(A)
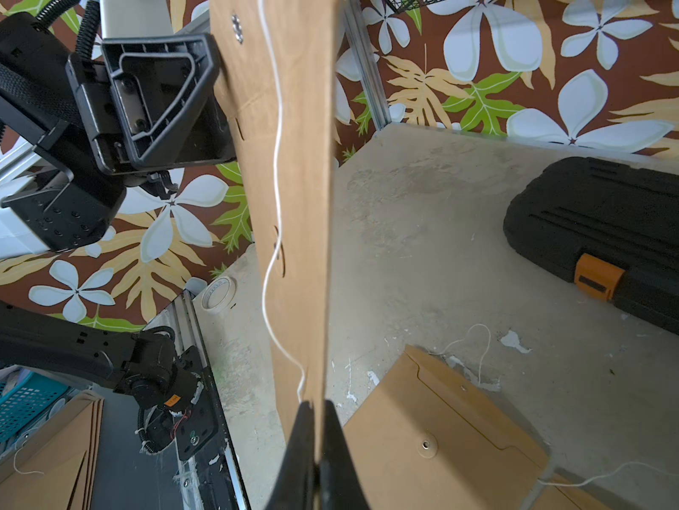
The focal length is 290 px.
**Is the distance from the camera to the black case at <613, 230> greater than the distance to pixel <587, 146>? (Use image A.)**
No.

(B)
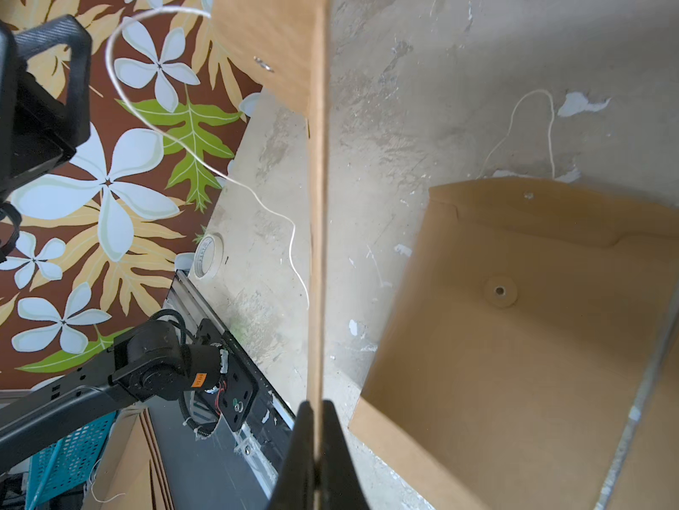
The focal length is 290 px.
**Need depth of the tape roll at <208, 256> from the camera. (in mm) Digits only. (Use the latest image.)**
586

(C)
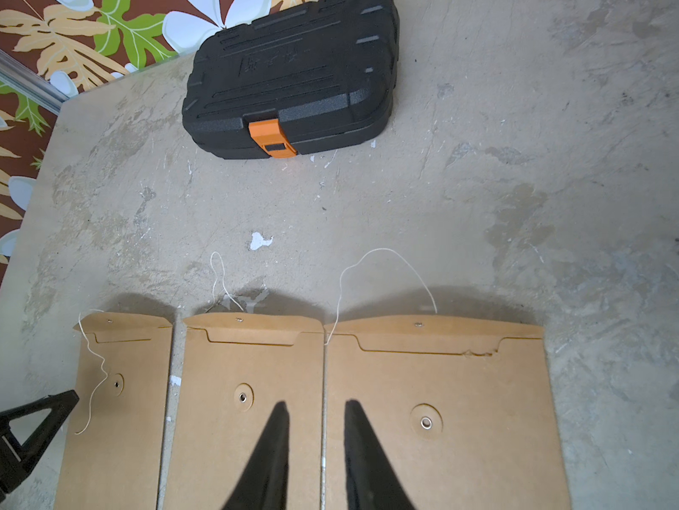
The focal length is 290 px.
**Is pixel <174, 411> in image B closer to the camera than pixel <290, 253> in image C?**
No.

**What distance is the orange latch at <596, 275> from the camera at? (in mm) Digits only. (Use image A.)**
343

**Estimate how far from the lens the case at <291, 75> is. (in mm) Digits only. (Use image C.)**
290

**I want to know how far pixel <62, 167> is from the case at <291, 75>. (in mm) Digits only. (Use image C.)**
553

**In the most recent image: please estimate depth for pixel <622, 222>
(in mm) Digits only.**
238

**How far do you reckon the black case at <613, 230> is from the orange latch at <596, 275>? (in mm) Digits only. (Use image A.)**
49

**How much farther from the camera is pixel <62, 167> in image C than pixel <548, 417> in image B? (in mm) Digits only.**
304

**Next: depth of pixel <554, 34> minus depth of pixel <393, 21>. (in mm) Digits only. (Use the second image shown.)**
-138

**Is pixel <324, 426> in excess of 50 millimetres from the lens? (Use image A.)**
Yes.

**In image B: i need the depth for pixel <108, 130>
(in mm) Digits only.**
497

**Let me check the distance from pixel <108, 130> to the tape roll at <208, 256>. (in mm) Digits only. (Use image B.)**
284

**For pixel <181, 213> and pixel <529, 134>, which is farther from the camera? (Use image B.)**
pixel <181, 213>

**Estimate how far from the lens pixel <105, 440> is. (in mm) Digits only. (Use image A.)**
520

